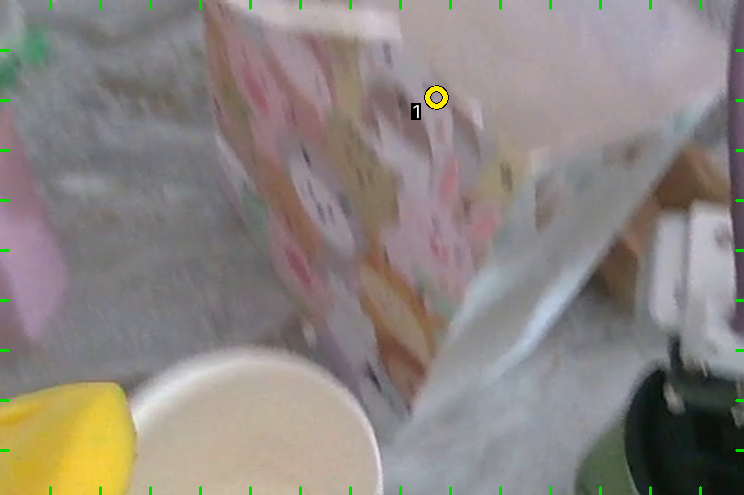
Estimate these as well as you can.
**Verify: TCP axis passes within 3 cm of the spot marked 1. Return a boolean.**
true

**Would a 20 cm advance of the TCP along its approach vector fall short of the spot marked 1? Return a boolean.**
false

